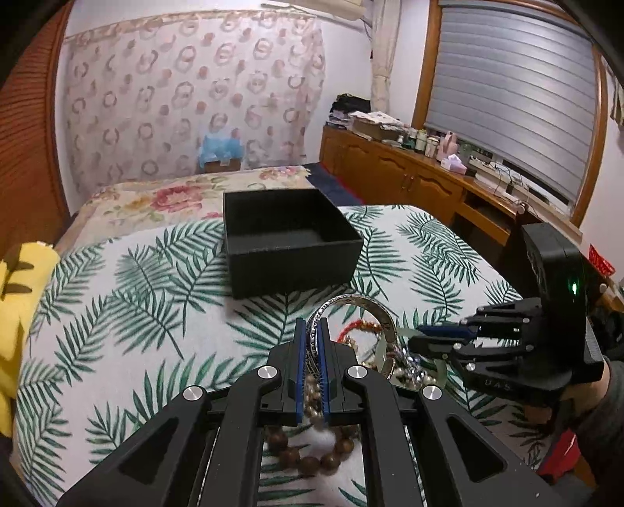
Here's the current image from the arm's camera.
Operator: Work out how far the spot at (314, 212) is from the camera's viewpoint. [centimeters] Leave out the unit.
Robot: 31.9
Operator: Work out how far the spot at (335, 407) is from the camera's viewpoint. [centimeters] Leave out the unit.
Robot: 6.6
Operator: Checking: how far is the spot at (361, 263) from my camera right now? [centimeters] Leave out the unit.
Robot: 29.3
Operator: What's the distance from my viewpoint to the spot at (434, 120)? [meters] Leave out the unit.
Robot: 1.516
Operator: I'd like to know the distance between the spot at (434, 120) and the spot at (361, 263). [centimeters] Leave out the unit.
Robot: 194.6
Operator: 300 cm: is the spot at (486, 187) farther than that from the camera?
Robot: No.
